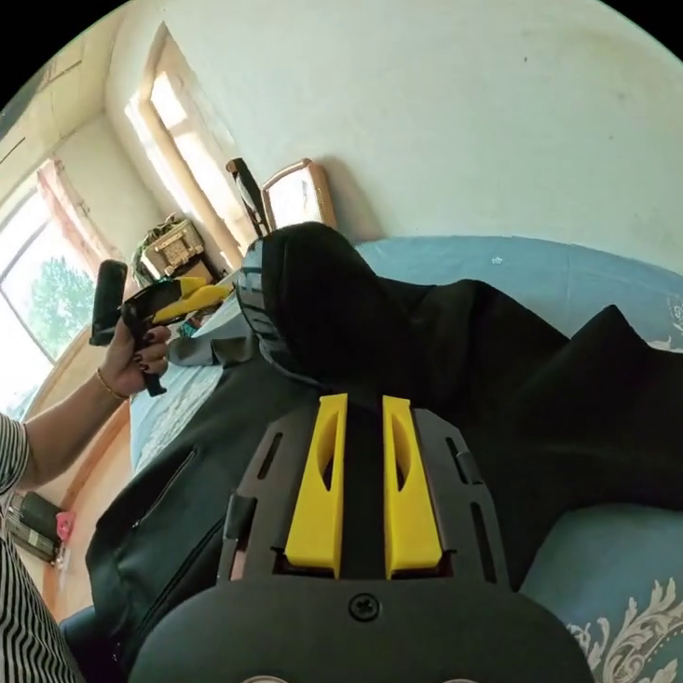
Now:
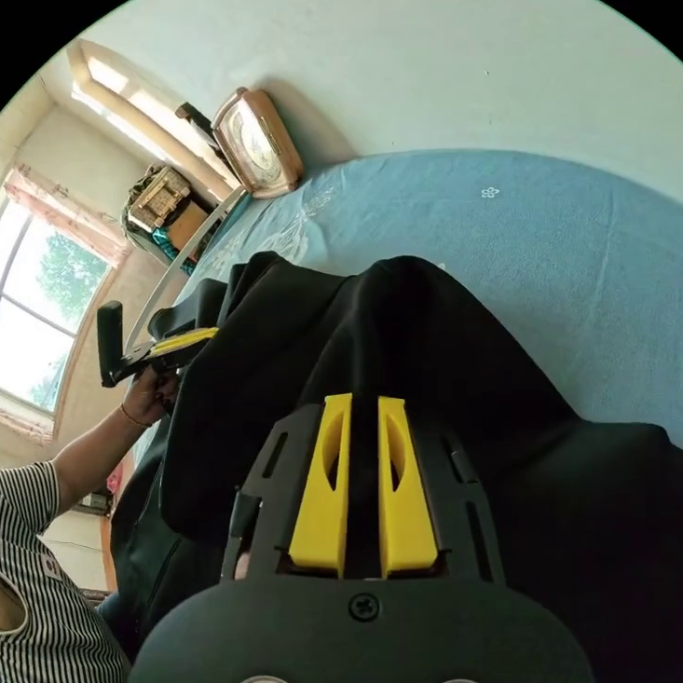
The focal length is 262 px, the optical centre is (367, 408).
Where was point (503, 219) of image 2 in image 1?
[511, 272]
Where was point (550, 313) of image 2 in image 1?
[552, 311]
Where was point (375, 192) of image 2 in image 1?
[411, 257]
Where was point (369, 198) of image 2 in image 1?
[408, 261]
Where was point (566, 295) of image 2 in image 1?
[558, 303]
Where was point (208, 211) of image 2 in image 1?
[214, 275]
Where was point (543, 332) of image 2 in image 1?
[552, 318]
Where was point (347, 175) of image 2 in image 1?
[381, 248]
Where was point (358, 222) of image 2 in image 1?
[405, 274]
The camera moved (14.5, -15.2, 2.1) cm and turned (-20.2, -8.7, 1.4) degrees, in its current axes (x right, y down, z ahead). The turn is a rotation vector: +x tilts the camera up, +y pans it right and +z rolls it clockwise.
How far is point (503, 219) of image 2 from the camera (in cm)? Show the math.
Same point in image 1: (511, 272)
Lens distortion: too large to triangulate
Depth by eye: about 20.7 cm
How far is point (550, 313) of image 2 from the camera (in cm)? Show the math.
Same point in image 1: (552, 311)
Lens distortion: too large to triangulate
Depth by eye: about 16.5 cm
